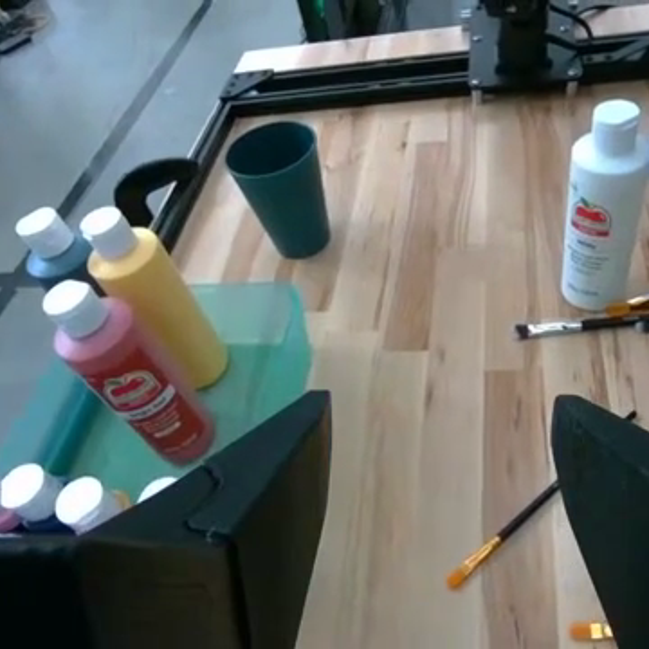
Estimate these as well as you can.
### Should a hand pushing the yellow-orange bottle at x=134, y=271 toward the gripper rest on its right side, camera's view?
No.

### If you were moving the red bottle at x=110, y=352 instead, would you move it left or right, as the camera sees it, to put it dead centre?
Right.

